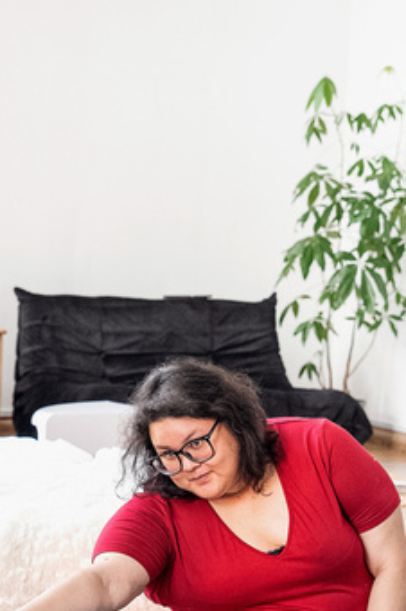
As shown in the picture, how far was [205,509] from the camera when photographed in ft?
7.91

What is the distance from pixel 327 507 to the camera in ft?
7.86

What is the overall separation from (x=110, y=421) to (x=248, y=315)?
3.83 ft

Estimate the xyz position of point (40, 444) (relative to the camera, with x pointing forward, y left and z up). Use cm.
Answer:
(442, 52, -45)

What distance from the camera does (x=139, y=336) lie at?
616 centimetres

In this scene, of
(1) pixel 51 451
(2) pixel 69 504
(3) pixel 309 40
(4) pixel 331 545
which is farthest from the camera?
(3) pixel 309 40

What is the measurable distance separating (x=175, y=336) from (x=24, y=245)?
0.83 meters

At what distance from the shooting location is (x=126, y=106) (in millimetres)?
6700

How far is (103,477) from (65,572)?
1.91 feet

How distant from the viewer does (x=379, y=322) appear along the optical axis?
658 cm

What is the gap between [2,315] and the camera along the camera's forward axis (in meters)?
6.34

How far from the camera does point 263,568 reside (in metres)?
2.38

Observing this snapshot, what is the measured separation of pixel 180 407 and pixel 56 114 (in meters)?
4.38

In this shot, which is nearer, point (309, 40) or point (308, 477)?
point (308, 477)

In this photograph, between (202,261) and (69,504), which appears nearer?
(69,504)

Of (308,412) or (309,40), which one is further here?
(309,40)

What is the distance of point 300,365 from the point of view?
726 centimetres

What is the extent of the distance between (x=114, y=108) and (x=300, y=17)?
1175mm

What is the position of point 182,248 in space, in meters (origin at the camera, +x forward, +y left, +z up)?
(6.89, 0.10, 0.28)

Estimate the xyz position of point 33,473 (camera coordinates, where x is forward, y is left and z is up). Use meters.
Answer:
(3.91, 0.48, -0.48)

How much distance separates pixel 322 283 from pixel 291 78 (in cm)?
105

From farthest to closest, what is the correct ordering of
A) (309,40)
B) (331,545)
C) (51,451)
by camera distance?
(309,40), (51,451), (331,545)

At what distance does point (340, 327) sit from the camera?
23.9 feet
